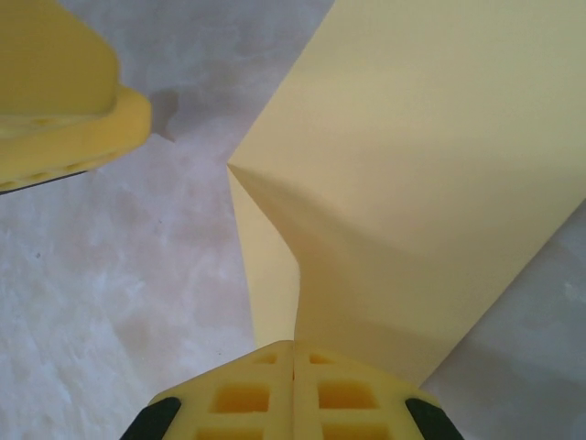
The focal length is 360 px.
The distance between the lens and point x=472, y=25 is 11.4 centimeters.
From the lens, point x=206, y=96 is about 17.1 centimeters away.
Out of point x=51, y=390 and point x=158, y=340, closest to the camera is point x=158, y=340.
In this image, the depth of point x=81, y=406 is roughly 19.6 centimeters.
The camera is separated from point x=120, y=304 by 18.7 centimeters.
